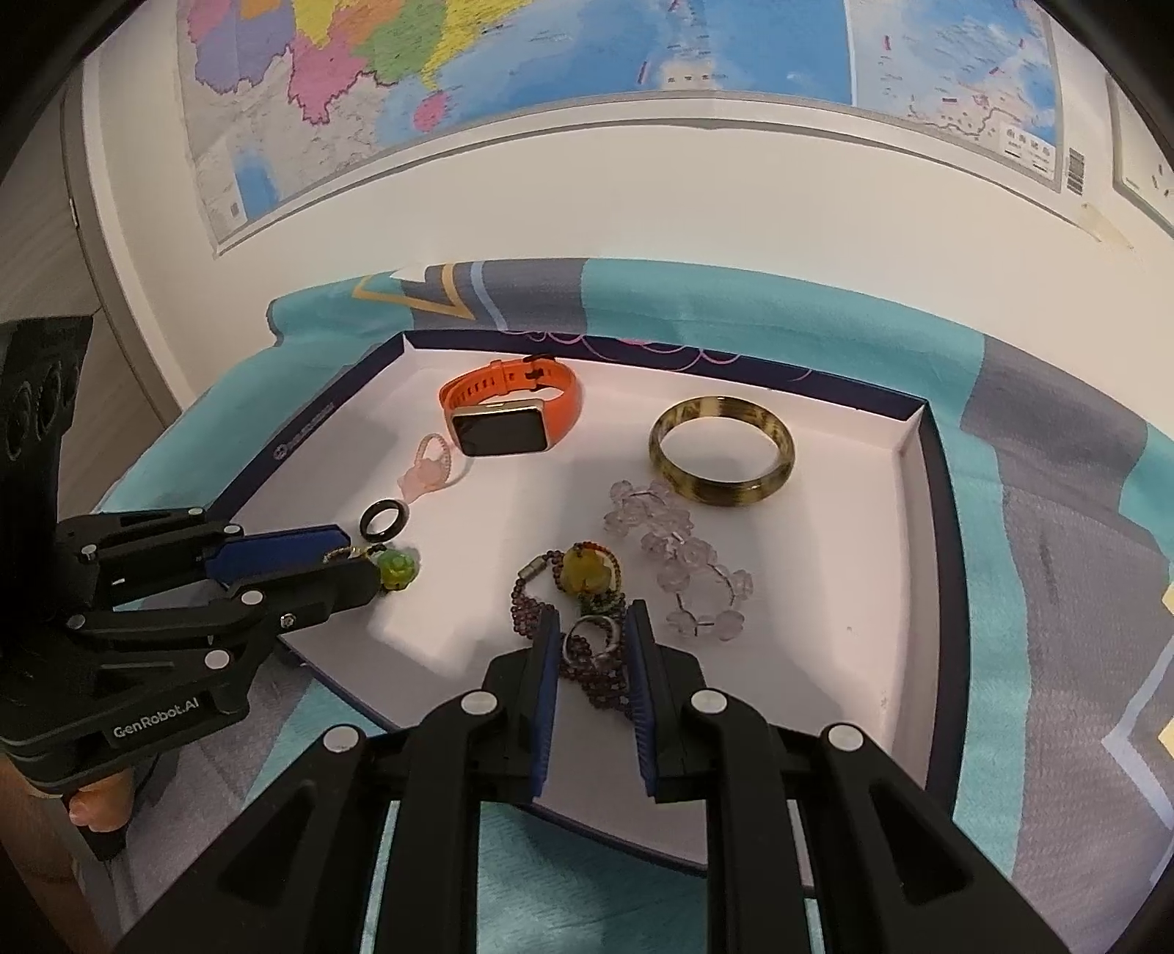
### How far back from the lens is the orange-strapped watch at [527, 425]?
19 centimetres

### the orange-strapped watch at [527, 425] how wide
6 centimetres

